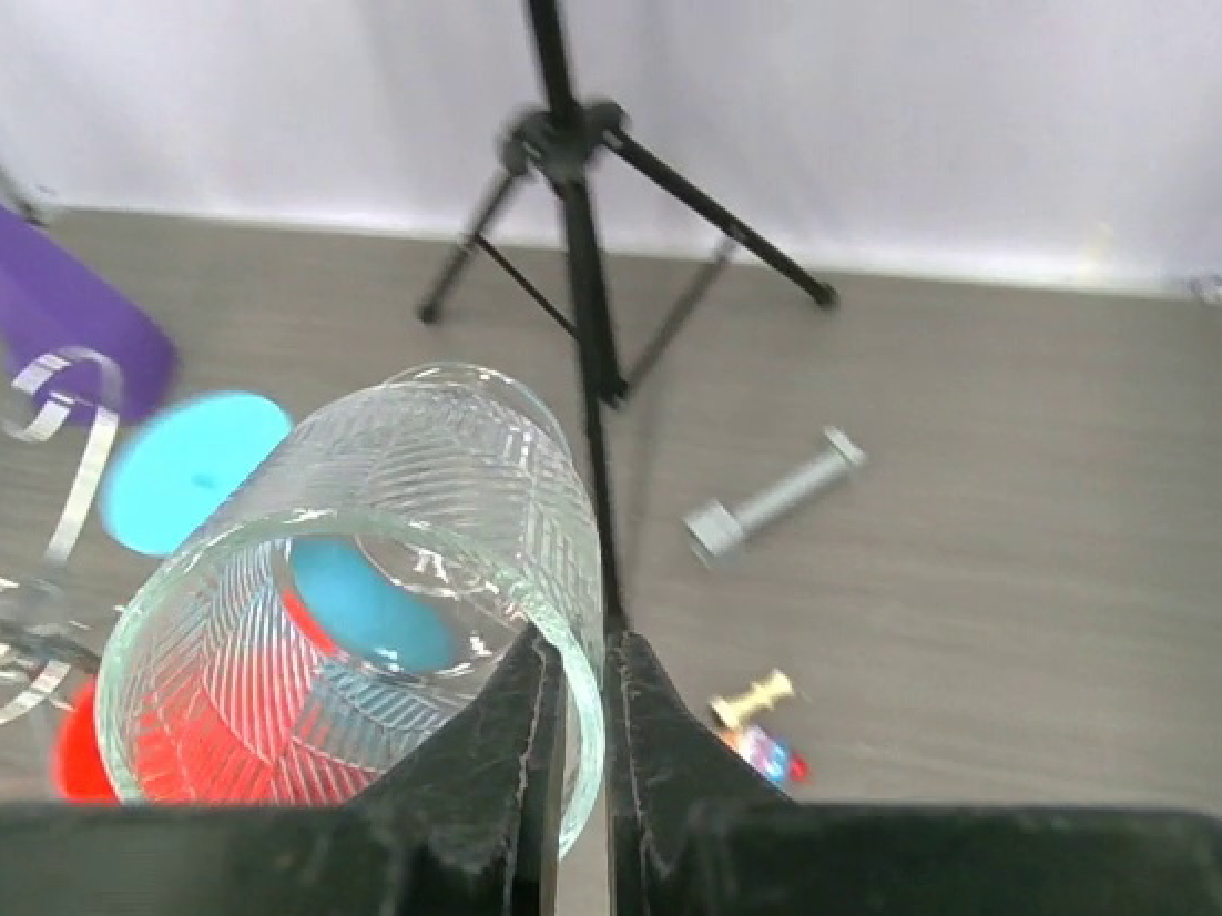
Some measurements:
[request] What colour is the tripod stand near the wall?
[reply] The tripod stand is black.
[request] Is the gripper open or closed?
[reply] Nearly closed, gripping a glass's rim.
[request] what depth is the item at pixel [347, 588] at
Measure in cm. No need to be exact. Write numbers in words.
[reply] eighteen centimetres
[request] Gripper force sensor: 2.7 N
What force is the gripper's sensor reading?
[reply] 2.7 N
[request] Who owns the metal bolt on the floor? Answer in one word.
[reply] Unknown
